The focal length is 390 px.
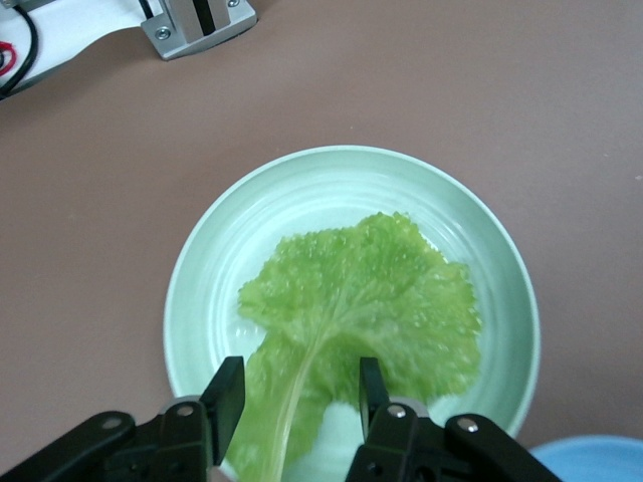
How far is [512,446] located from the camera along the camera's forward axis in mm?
102

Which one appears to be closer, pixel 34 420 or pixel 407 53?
pixel 34 420

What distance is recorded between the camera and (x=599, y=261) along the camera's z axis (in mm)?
241

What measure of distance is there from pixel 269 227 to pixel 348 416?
0.11 metres

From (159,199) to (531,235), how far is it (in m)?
0.24

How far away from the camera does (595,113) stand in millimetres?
277

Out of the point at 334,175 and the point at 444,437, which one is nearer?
the point at 444,437

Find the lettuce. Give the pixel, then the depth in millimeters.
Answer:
[372,301], 200 millimeters

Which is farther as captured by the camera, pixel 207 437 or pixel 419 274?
pixel 419 274

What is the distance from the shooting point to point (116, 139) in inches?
10.37

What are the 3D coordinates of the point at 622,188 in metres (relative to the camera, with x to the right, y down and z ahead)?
(0.199, -0.038, 0.258)

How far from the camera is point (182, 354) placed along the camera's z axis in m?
0.20

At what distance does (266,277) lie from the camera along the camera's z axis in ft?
0.71

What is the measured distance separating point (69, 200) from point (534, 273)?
29.6cm

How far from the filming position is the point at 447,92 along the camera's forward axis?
281 millimetres

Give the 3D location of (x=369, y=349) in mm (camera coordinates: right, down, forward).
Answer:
(22, 51, 188)

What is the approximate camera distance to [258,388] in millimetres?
189

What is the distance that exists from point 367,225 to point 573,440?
14.9 cm
